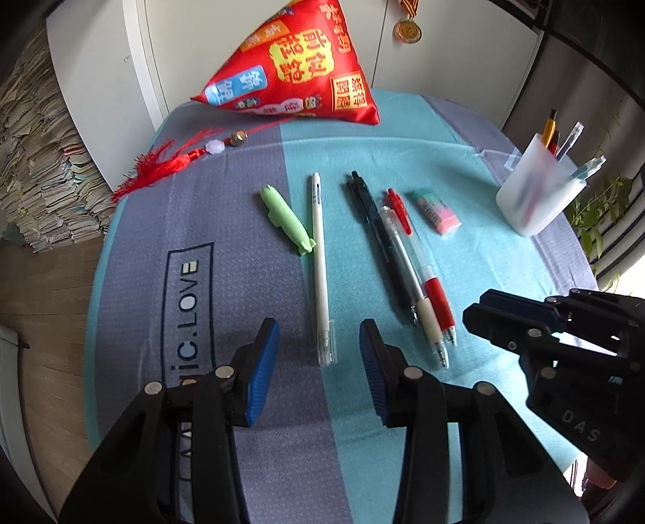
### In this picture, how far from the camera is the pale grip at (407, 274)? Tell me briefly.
16.4 centimeters from the camera.

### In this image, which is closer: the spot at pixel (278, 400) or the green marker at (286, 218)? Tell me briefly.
That would be the spot at pixel (278, 400).

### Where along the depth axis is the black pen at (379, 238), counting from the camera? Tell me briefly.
17.8 centimeters or so.

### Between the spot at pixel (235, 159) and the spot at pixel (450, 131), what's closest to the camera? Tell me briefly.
Closer: the spot at pixel (235, 159)

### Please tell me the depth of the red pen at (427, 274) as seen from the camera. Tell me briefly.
Approximately 16.6 centimeters.

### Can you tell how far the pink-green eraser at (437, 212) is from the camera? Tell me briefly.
The pink-green eraser at (437, 212) sits about 19.0 centimeters away.

